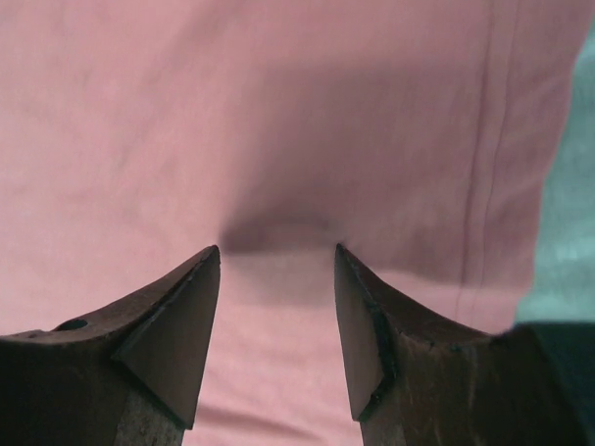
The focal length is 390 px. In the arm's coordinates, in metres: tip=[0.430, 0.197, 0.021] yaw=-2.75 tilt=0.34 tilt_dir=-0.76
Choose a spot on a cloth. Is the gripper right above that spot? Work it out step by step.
Cloth: at (158, 118)
Spot straight below the gripper: (278, 245)
Offset right in the image ≈ -0.040 m
Offset up in the image ≈ 0.051 m
Image right, in the arm's axes = (cos(yaw), sin(yaw)) = (cos(-2.75), sin(-2.75)) = (-0.924, -0.382)
Image up, in the arm's axes = (-sin(yaw), cos(yaw)) = (0.382, -0.924)
Move = offset right · image right + offset up · image up = -0.040 · (-0.924, -0.382) + 0.051 · (0.382, -0.924) = (0.056, -0.032) m
Target = tip + move = (0.430, 0.197) + (0.056, -0.032) = (0.486, 0.165) m
Length of the move = √(0.056² + (-0.032)²) = 0.064 m
Lined up (within 0.02 m)? 0.064 ≥ 0.02, so no
